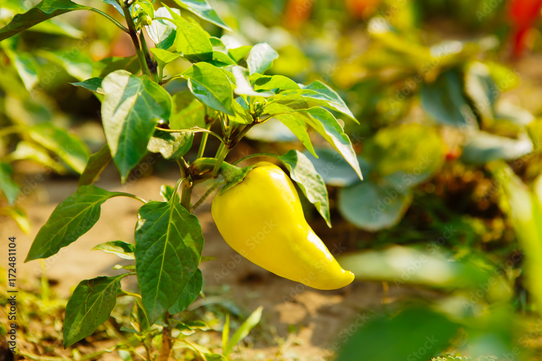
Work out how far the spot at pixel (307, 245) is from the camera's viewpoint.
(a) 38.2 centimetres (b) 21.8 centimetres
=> a
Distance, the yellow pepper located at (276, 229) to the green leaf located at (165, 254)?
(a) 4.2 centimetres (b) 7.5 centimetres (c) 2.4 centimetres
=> b
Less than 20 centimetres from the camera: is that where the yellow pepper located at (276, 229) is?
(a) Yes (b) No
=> b
